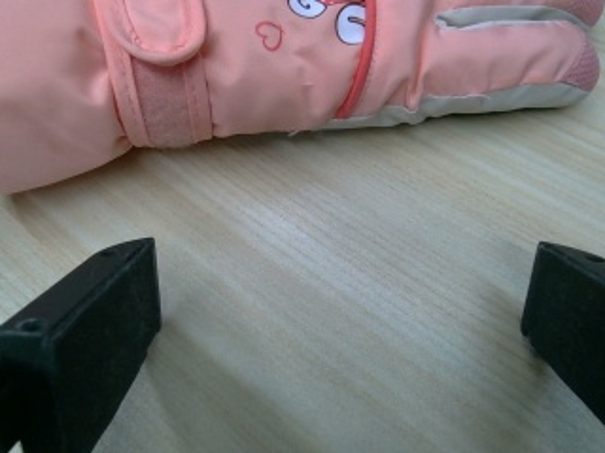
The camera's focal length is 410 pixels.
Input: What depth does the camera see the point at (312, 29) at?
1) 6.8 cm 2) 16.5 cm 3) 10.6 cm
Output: 3
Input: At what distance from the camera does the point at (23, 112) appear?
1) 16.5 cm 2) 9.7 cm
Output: 2
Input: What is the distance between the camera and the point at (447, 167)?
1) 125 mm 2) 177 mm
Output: 1
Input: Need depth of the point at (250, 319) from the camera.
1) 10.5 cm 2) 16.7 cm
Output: 1
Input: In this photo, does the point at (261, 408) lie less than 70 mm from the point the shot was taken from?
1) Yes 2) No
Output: 2
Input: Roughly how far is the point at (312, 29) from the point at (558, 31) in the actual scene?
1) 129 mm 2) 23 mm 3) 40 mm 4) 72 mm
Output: 4
